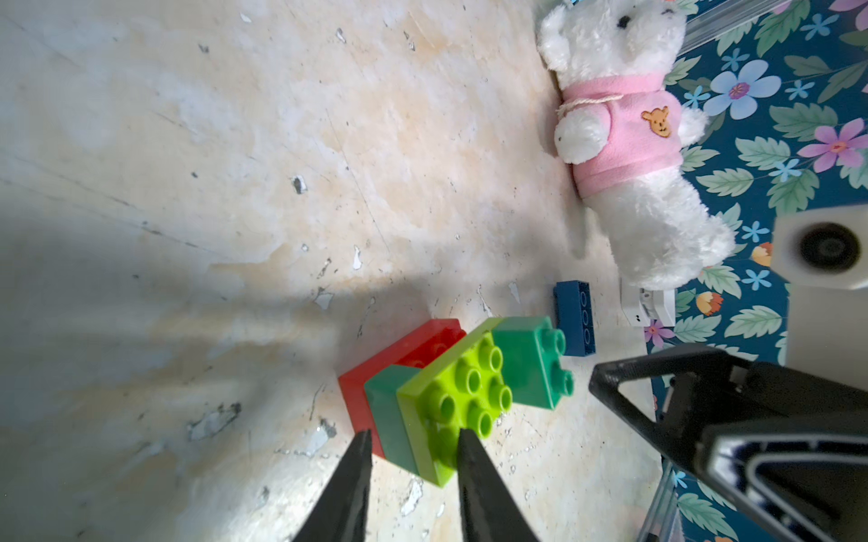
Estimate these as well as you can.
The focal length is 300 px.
In the gripper's own frame, the lime brick near <451, 392>'s up/down displacement from the approach line is nine millimetres up.
To center on the lime brick near <451, 392>, the arm must translate right.
For the fingers to line up with the blue brick near <575, 319>, the hand should shift one hundred forty-three millimetres to the right.
The fingertips would draw level with the blue brick near <575, 319> after a forward move of one hundred sixty-six millimetres.
